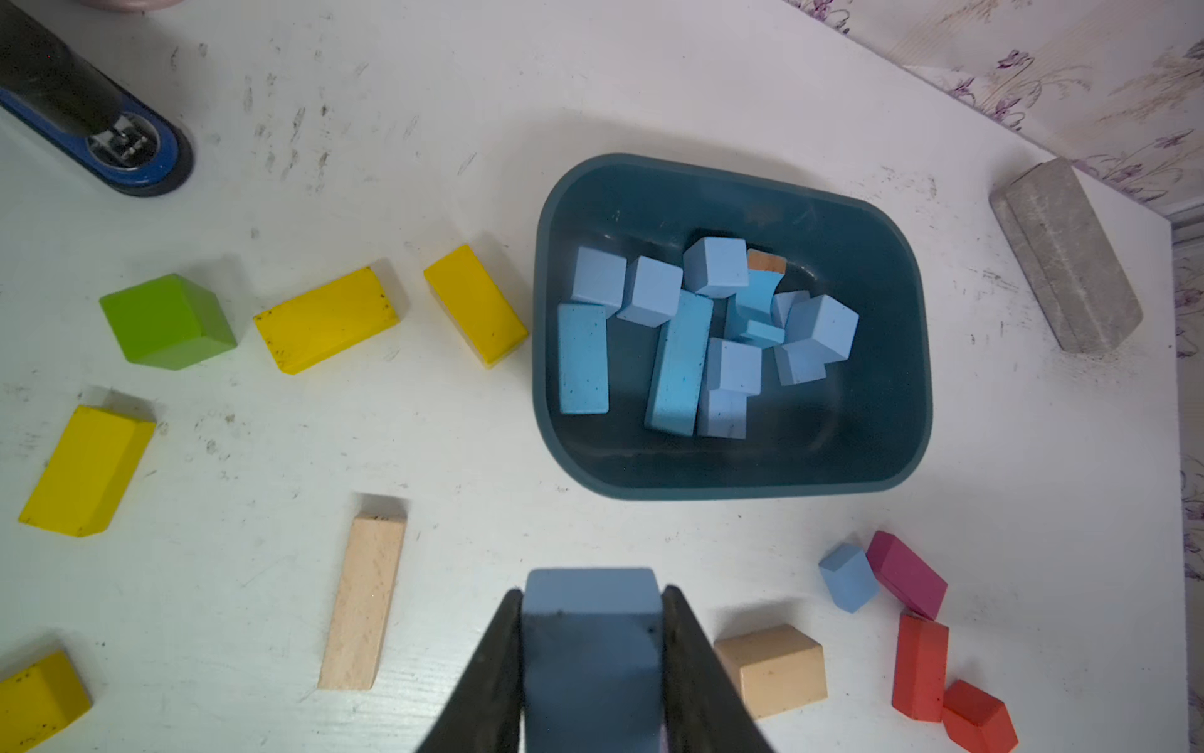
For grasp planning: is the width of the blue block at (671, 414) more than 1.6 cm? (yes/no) yes
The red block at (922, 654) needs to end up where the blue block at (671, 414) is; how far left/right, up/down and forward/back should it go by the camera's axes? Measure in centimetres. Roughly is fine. left 18 cm, up 16 cm, back 3 cm
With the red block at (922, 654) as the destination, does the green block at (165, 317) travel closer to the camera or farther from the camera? farther
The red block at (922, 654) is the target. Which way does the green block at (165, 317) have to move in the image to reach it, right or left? right
